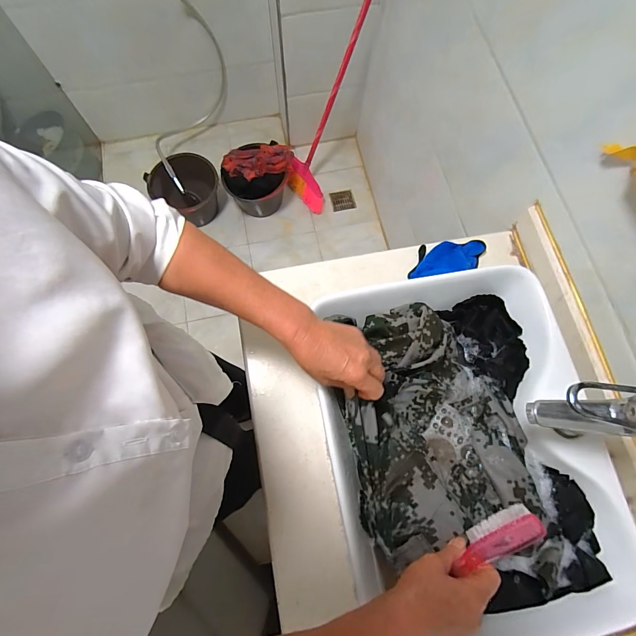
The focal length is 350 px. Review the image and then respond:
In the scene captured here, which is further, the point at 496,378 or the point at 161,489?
the point at 496,378

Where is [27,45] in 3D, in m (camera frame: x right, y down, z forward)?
(-1.026, -0.962, 1.236)

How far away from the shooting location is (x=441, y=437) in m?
0.527

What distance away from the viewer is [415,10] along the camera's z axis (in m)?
0.917

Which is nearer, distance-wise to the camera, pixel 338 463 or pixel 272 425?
pixel 338 463

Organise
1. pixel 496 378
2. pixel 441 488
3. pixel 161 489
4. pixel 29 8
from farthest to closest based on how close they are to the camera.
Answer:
pixel 29 8
pixel 496 378
pixel 441 488
pixel 161 489

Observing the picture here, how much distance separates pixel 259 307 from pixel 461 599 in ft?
1.186

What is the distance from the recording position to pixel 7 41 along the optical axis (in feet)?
3.765

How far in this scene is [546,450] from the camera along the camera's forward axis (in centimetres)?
48.2

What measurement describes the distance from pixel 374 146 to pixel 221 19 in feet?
2.393

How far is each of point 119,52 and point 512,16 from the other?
1400 mm

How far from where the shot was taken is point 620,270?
528mm

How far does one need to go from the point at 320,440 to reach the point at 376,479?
0.150m

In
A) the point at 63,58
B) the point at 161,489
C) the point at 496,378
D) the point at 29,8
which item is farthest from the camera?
the point at 63,58

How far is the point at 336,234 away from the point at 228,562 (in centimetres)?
125.1

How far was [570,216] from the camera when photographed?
604 mm

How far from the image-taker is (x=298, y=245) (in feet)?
5.155

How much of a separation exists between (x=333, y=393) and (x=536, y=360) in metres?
0.313

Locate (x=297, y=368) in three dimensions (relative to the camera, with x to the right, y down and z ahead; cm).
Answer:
(-3.6, 8.8, 61.3)

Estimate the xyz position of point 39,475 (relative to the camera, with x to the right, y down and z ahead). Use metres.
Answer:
(-0.146, 0.082, 0.183)

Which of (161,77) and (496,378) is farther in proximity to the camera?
(161,77)

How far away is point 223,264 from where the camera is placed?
399 mm

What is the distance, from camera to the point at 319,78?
1.578 metres
